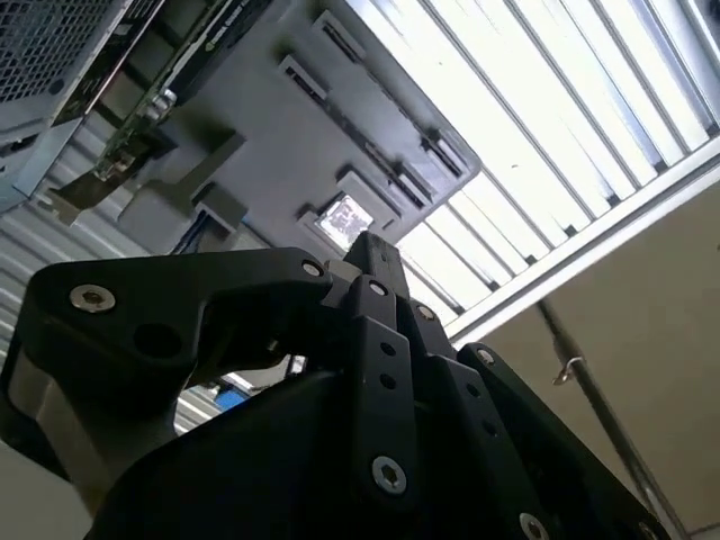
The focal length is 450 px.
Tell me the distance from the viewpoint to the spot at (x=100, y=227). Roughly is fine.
38 centimeters.
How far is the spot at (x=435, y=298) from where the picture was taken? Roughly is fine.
41 centimeters.
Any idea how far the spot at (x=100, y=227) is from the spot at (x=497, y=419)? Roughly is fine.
40 centimeters.
